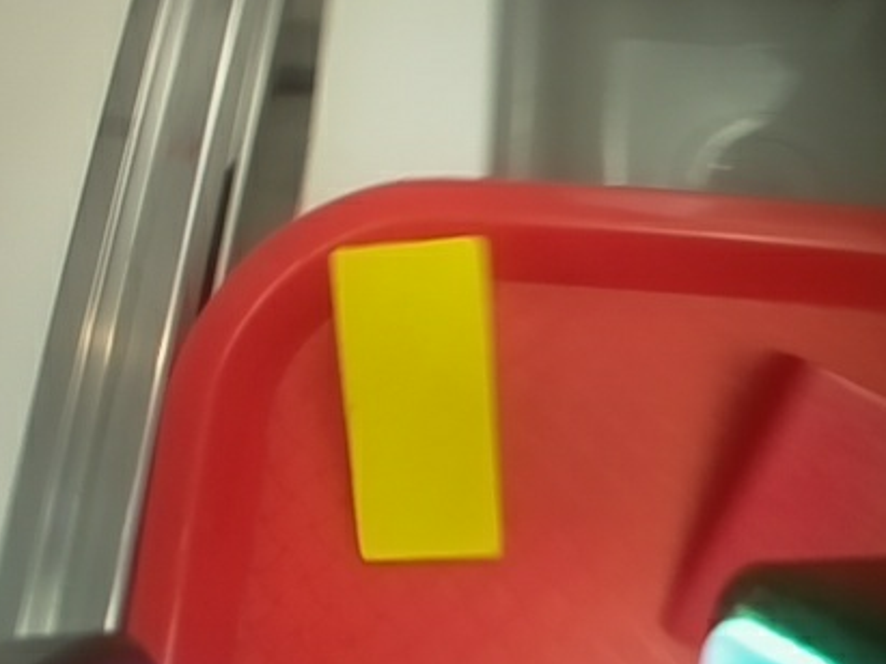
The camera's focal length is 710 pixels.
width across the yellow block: 3.1 cm
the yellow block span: 6.4 cm
